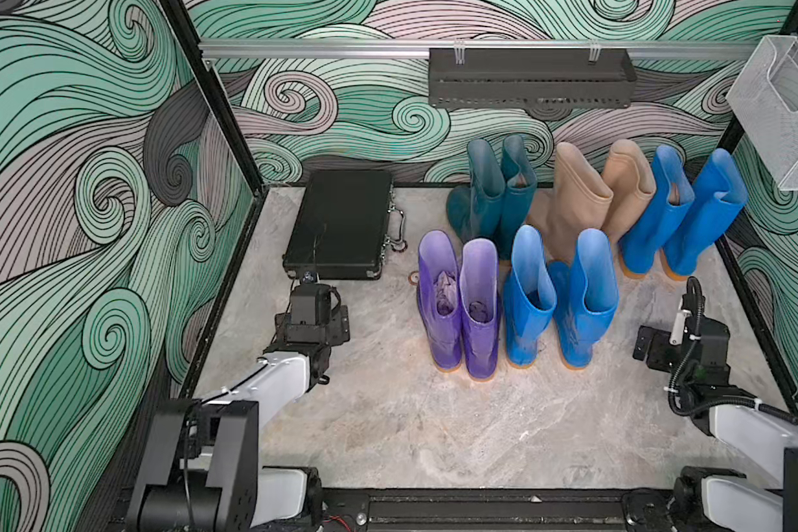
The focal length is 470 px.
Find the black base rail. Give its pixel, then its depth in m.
(348, 514), 0.750 m
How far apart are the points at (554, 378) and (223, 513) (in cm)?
62.4
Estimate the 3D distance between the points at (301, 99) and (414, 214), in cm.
37.5
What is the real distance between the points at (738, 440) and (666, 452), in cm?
27.3
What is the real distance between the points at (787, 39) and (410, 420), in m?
1.02
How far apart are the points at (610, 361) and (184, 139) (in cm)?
96.8
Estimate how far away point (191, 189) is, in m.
0.99
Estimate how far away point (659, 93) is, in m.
1.08
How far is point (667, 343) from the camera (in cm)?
82.4
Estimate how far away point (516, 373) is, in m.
0.91
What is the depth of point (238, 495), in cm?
42.8
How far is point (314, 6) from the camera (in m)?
0.93
